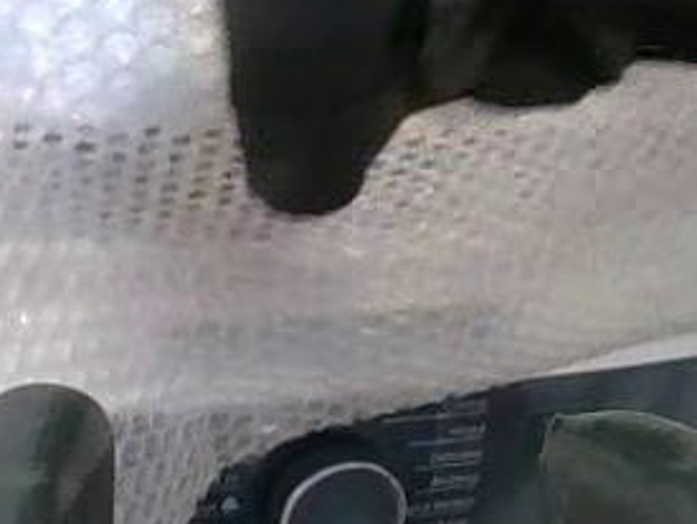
Query: Find the depth of the spot at pixel (647, 315).
Result: It's roughly 37.5 cm from the lens.
Query: Tell me how far into the scene the spot at pixel (44, 510) sits, measured from the camera.
Result: 7.1 cm or so.
Query: Of the two, the spot at pixel (373, 360) and the spot at pixel (244, 216), which one is farther back?
Result: That would be the spot at pixel (373, 360).
